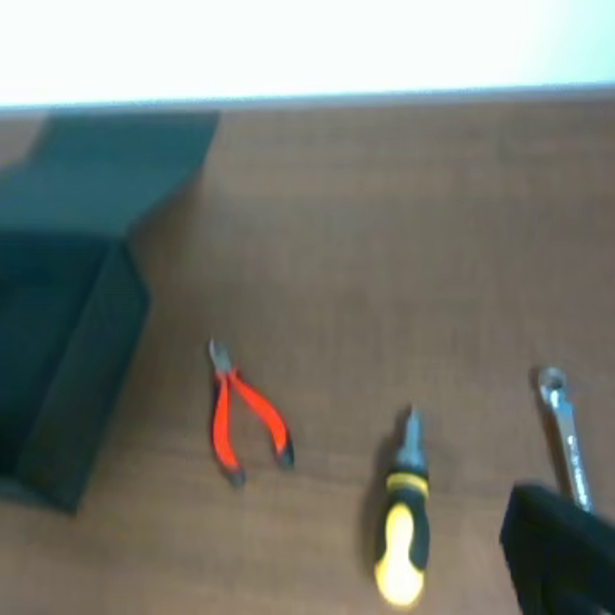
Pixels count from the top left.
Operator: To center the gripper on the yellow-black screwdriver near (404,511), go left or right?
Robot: Right.
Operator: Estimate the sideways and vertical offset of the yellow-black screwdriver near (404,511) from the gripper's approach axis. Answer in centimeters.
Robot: Right 9.5cm, down 16.7cm.
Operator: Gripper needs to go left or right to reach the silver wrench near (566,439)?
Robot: Right.
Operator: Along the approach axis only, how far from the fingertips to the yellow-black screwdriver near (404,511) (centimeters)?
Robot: 16.7cm.
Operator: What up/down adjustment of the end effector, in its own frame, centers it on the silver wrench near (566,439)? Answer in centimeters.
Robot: Down 15.3cm.
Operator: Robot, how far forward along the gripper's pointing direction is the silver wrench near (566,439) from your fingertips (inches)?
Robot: 8.4in.
